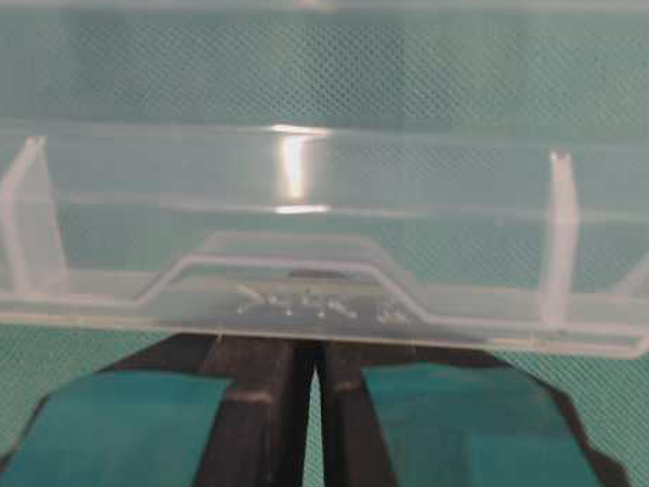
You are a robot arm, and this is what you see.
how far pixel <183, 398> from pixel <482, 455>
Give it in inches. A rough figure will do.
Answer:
~1 in
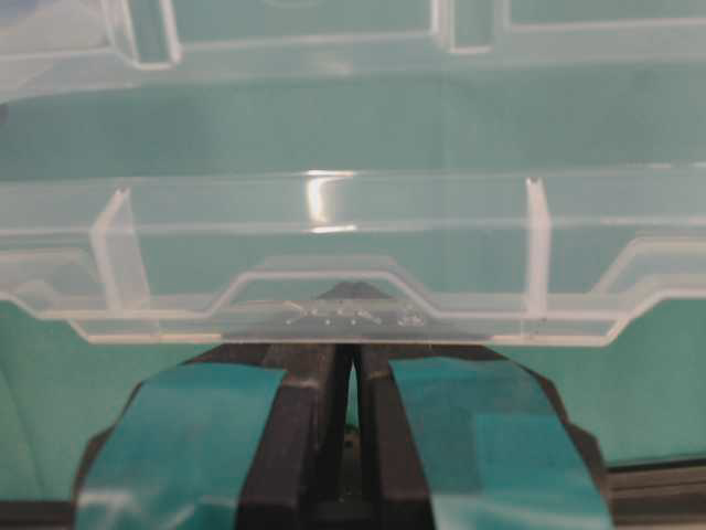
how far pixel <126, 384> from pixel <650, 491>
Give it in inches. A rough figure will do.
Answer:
~12 in
